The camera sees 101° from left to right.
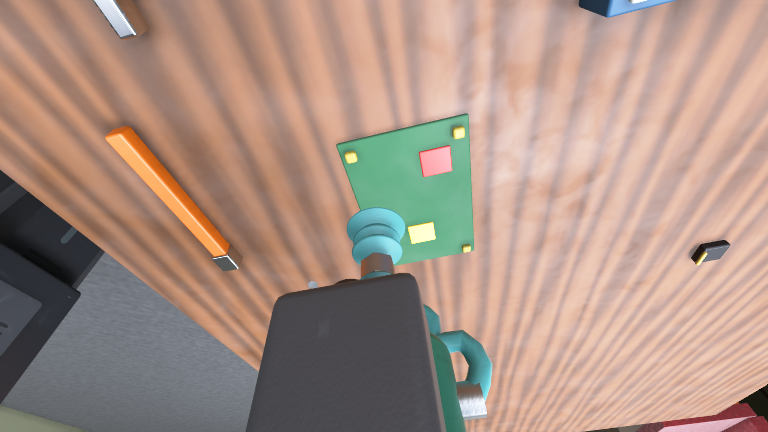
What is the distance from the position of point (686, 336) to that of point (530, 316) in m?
0.275

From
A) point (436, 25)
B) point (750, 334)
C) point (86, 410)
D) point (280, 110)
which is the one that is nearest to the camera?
point (436, 25)

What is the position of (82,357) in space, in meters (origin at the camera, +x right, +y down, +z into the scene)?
(-1.928, 0.905, 2.029)

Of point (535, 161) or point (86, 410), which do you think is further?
point (86, 410)

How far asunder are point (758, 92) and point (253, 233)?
37.6 cm

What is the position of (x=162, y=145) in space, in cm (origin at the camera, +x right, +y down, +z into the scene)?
(-14.6, -4.7, 21.0)

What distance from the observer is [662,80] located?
201 millimetres

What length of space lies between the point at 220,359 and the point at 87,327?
0.758m

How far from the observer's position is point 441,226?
0.897 ft

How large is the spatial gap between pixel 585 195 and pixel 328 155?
21.2 centimetres

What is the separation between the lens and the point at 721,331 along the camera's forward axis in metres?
0.462

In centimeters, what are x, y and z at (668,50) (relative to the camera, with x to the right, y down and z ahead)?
(16.9, -9.8, 18.8)

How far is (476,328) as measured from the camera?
409 millimetres

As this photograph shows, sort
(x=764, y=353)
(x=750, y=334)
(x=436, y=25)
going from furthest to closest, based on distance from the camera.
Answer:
1. (x=764, y=353)
2. (x=750, y=334)
3. (x=436, y=25)

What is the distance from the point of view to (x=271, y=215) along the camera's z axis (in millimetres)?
257

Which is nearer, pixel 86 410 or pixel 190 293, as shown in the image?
pixel 190 293

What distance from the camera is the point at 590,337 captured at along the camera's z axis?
448 mm

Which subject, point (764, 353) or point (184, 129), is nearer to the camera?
point (184, 129)

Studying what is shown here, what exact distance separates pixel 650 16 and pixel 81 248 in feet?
2.080

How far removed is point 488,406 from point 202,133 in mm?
693

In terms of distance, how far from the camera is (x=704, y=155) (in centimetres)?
24.3

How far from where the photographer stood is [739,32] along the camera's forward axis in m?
0.184

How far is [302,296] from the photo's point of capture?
0.067 meters
